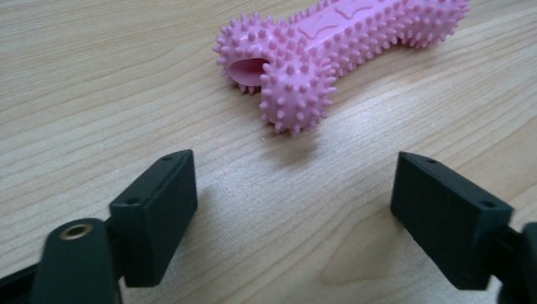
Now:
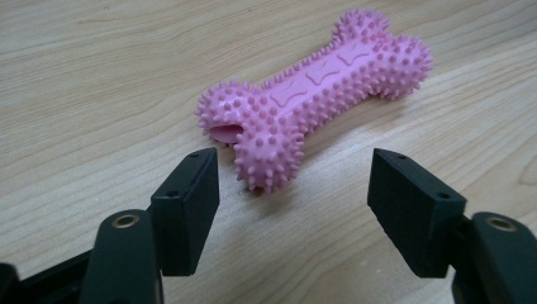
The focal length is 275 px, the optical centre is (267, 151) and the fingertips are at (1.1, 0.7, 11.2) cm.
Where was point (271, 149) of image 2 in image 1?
[303, 78]
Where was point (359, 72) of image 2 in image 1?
[392, 9]
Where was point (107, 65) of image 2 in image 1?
[111, 15]
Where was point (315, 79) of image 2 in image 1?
[346, 13]
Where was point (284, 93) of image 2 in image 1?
[313, 25]
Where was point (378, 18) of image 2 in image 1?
out of view
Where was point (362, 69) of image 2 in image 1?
[396, 5]
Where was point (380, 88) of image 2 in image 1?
[412, 31]
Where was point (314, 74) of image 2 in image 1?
[345, 8]
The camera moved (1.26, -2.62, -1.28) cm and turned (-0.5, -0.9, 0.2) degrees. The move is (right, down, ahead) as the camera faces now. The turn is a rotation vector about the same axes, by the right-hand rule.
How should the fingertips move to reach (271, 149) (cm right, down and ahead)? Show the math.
In image 1: (303, 78)
Lens distortion: small
Corrected for the turn = (303, 78) rotated by (0.5, 0.9, -0.2) degrees = (307, 75)
Disparity in y = 75 - 149 = -74 px
Pixels from centre = 75 - 151 = -76 px
Depth = (focal length * move down - pixels from centre * move ahead) / disparity = (275 * (-2.62) - (-76) * (-1.28)) / (-74) = (-720.5 - 97.28) / (-74) = -817.78 / (-74) = 11.1 cm
Right of the camera = (x - centre x) * depth / focal length = (271 - 267) * 11.1 / 275 = 0.2 cm
Down from the camera = (y - centre y) * depth / focal length = (149 - 151) * 11.1 / 275 = -0.1 cm
From the fingertips = (right, down, depth) - fingertips = (0.2, -0.1, 11.1) - (1.1, 0.7, 11.2) = (-0.9, -0.8, -0.1) cm
Would the fingertips close on that exact spot? yes
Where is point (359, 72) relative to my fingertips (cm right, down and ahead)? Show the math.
In image 1: (392, 9)
Lens distortion: small
Corrected for the turn = (392, 9) rotated by (0.5, 0.9, -0.2) degrees = (397, 4)
Disparity in y = 4 - 72 = -68 px
Pixels from centre = 4 - 151 = -147 px
Depth = (focal length * move down - pixels from centre * move ahead) / disparity = (275 * (-2.62) - (-147) * (-1.28)) / (-68) = (-720.5 - 188.16) / (-68) = -908.66 / (-68) = 13.4 cm
Right of the camera = (x - centre x) * depth / focal length = (359 - 267) * 13.4 / 275 = 4.5 cm
Down from the camera = (y - centre y) * depth / focal length = (72 - 151) * 13.4 / 275 = -3.8 cm
From the fingertips = (right, down, depth) - fingertips = (4.5, -3.8, 13.4) - (1.1, 0.7, 11.2) = (3.4, -4.5, 2.2) cm
Would the fingertips close on that exact spot? no
